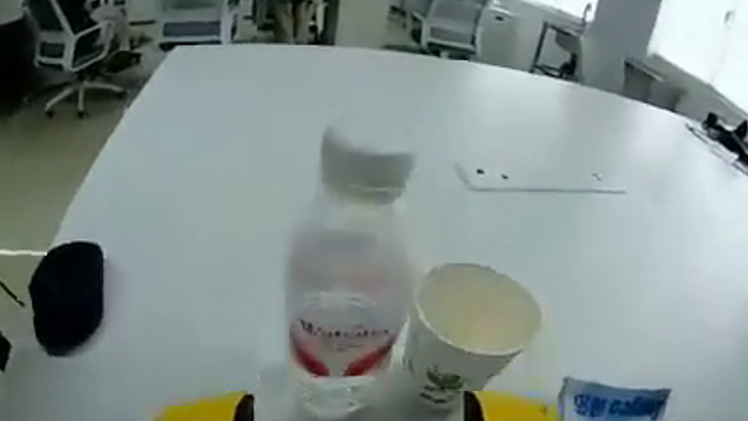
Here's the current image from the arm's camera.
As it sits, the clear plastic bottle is 17.4 cm tall.
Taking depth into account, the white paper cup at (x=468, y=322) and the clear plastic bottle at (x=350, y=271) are 11.1 cm apart.
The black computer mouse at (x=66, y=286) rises 3.3 cm from the table.
